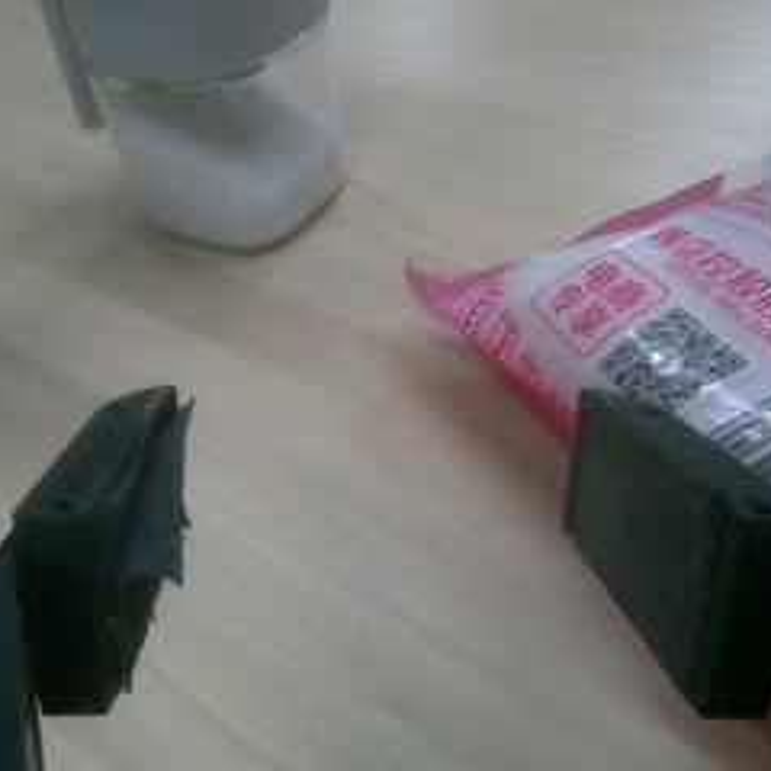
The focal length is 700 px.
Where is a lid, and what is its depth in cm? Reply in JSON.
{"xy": [162, 40], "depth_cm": 20.2}
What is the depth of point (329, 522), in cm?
18.1
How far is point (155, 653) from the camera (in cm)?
16.4
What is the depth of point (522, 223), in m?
0.252
